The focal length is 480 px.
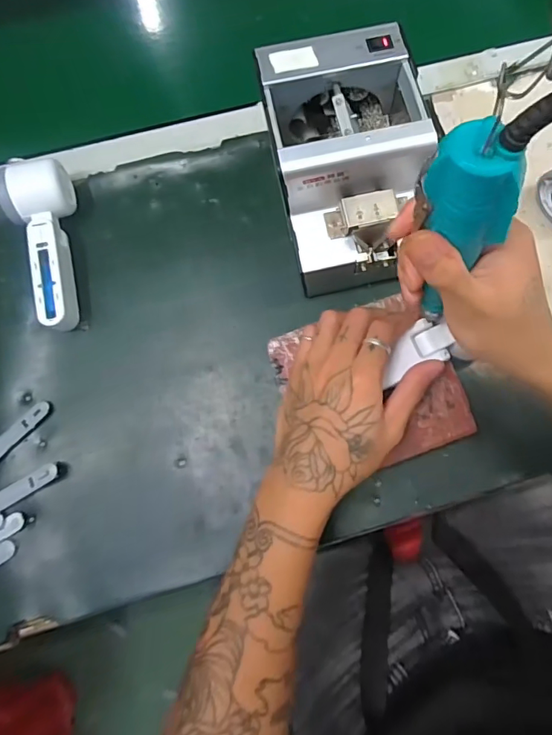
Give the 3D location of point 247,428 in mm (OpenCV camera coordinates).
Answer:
(-21, 47, 462)

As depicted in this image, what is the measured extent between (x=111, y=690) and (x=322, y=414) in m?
1.09

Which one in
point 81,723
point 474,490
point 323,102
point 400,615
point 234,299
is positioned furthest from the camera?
point 81,723

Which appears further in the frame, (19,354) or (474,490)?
(19,354)

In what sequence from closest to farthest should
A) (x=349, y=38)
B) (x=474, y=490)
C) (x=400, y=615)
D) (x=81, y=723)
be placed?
(x=349, y=38) → (x=474, y=490) → (x=400, y=615) → (x=81, y=723)

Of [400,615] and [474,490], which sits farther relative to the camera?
[400,615]

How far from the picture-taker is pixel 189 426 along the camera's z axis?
46.8 centimetres

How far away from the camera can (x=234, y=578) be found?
0.38 meters

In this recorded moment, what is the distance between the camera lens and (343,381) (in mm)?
350

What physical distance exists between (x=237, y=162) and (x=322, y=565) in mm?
468

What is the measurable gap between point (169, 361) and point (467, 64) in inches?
18.29

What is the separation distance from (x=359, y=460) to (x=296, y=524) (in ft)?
0.20

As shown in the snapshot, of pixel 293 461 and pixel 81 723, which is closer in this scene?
pixel 293 461

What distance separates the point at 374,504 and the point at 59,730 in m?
0.98

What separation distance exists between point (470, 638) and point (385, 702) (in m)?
0.10

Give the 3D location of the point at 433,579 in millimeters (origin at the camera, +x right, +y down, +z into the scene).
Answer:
(177, 219, 570)

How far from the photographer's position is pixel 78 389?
1.591 feet

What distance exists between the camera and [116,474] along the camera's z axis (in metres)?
0.47

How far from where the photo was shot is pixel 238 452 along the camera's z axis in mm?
461

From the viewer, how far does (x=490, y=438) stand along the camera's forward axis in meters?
0.43

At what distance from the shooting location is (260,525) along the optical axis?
1.229 ft

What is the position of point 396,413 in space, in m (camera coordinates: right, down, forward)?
(0.092, 0.029, 0.366)

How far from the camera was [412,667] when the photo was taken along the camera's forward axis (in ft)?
1.71
